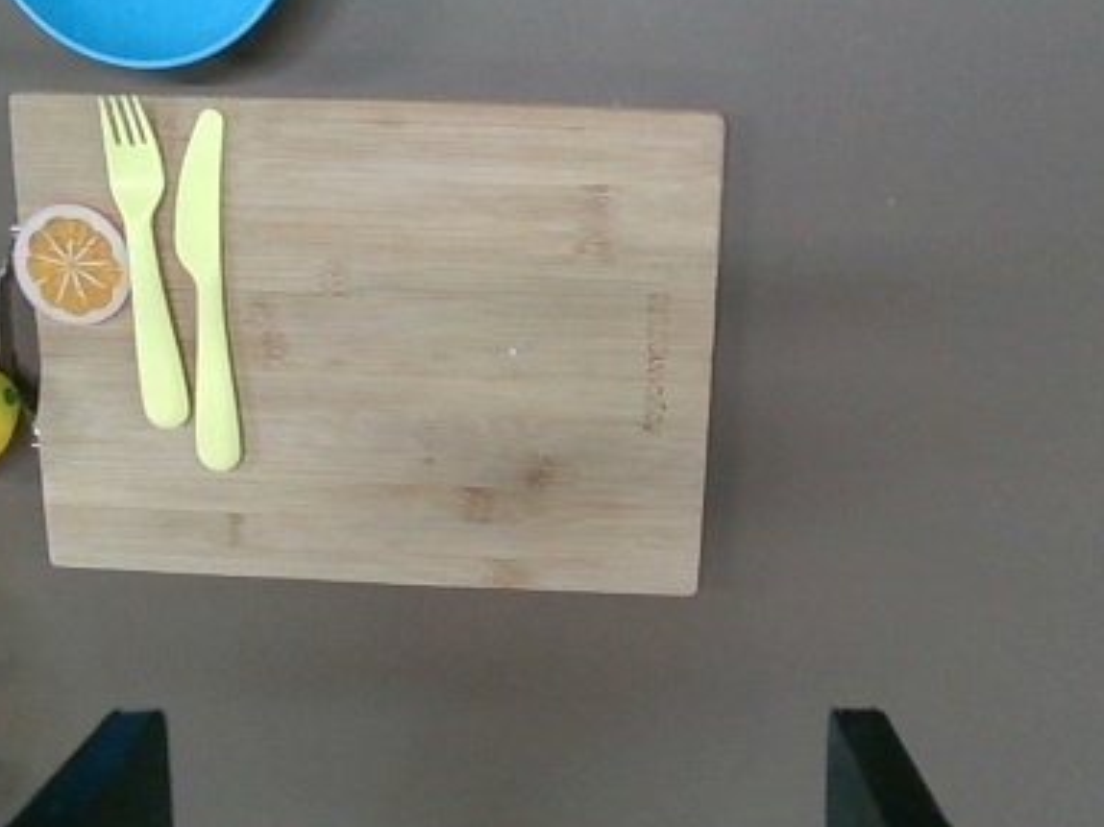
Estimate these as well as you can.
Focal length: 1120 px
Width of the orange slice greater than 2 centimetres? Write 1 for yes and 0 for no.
1
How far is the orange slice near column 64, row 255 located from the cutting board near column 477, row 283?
19.7 centimetres
